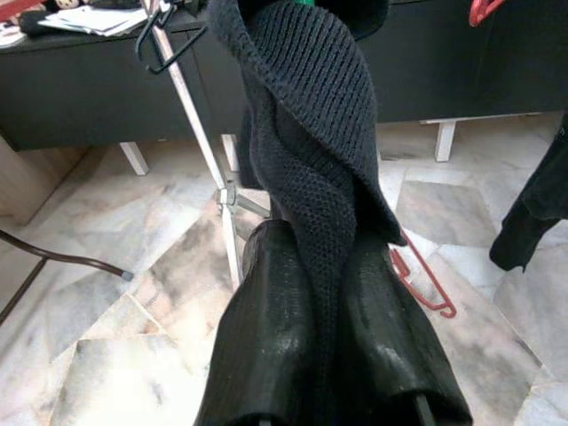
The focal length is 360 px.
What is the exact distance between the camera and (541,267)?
0.869m

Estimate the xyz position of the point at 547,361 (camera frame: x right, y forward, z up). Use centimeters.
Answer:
(52.6, 72.4, -30.4)

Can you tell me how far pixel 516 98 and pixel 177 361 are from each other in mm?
1066

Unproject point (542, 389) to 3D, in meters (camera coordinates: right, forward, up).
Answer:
(0.493, 0.690, -0.343)

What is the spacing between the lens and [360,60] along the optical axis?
0.072 metres

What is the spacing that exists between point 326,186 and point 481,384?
0.823 meters

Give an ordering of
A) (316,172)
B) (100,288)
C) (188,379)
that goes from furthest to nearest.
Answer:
1. (100,288)
2. (188,379)
3. (316,172)

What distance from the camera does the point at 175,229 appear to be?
1.146 metres

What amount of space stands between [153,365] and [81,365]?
0.609 ft

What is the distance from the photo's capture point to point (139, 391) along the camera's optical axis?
796 millimetres

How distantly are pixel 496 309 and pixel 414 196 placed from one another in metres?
0.396

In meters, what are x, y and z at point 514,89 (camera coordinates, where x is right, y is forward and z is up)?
(0.578, 0.910, 0.310)

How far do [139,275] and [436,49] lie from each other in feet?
3.224

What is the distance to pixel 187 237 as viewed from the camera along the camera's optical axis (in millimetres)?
1112

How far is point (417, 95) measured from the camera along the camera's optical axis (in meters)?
0.945

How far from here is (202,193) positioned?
125.4 centimetres

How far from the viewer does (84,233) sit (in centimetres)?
118.9

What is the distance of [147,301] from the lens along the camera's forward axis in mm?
965

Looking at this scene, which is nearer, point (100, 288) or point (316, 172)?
point (316, 172)

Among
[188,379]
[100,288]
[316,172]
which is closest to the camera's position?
[316,172]

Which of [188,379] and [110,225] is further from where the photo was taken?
[110,225]

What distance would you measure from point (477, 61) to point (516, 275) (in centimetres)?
52.6
